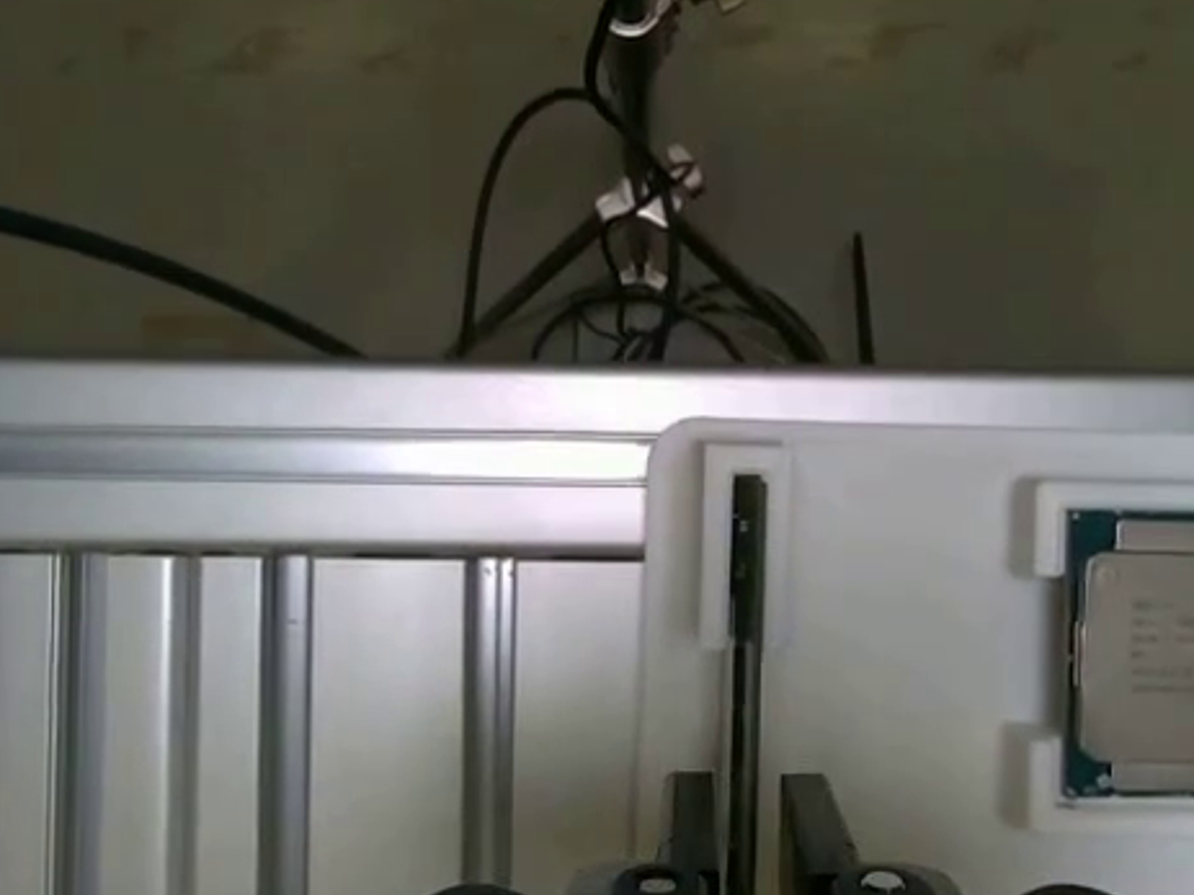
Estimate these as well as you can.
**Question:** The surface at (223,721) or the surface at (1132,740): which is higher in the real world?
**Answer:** The surface at (1132,740) is higher.

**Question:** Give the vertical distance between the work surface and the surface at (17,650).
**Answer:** It's 0.0 cm up.

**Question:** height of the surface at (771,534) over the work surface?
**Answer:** It's 2.7 cm up.

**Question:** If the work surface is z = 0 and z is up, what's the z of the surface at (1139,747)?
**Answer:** Its height is 2.0 cm.

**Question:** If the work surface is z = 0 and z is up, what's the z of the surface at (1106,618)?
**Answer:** It's 2.0 cm up.

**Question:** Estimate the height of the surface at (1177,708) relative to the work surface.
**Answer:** Its height is 2.1 cm.

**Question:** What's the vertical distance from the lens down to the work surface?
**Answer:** It's 20.2 cm up.

